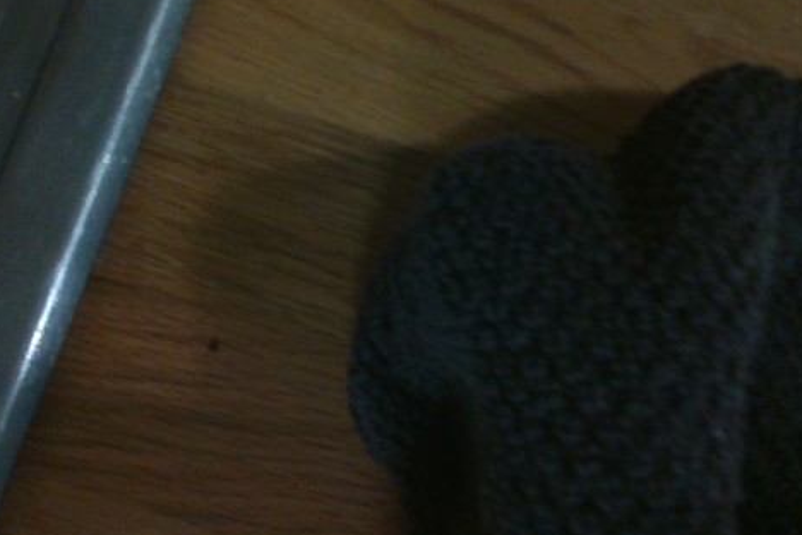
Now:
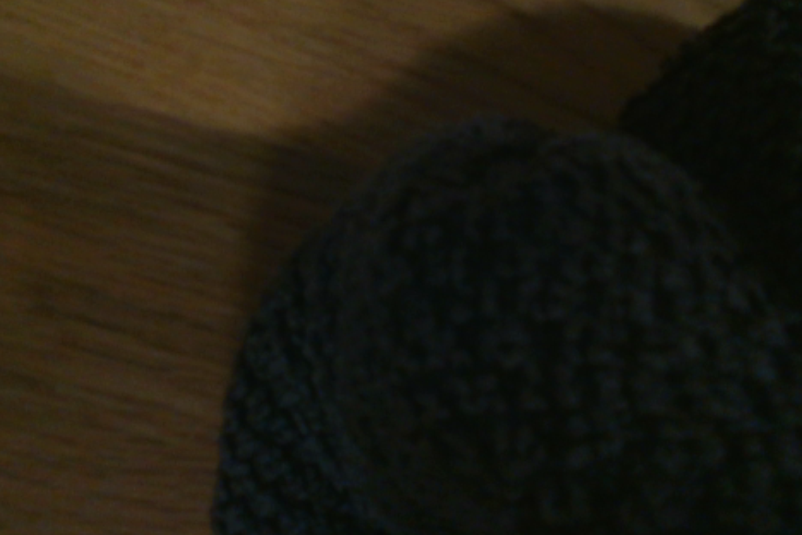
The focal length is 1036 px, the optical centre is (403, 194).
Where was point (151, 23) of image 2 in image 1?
[328, 65]
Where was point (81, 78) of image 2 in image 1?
[281, 99]
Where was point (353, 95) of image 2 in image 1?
[457, 118]
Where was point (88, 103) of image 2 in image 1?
[284, 116]
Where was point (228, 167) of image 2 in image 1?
[372, 162]
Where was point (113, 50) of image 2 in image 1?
[303, 82]
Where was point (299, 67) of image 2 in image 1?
[421, 98]
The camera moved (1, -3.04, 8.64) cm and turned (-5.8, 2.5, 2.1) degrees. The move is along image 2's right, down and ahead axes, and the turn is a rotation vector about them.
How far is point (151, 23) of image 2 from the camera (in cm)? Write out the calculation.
In image 1: (328, 65)
Lens distortion: small
Corrected for the turn = (328, 65) rotated by (5.8, -2.5, -2.1) degrees = (274, -40)
Parallax in x = 274 − 151 = 123 px
Pixels from centre = 274 − 403 = -129 px
Depth = (focal length × move right − pixels from centre × move ahead) ÷ parallax = (1036 × 1 − (-129) × 8.64) ÷ 123 = (1036 − (-1114.56)) ÷ 123 = 2150.56 ÷ 123 = 17.5 cm
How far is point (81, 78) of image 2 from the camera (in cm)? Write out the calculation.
In image 1: (281, 99)
Lens distortion: small
Corrected for the turn = (281, 99) rotated by (5.8, -2.5, -2.1) degrees = (227, -4)
Parallax in x = 227 − 81 = 146 px
Pixels from centre = 227 − 403 = -176 px
Depth = (focal length × move right − pixels from centre × move ahead) ÷ parallax = (1036 × 1 − (-176) × 8.64) ÷ 146 = (1036 − (-1520.64)) ÷ 146 = 2556.64 ÷ 146 = 17.5 cm
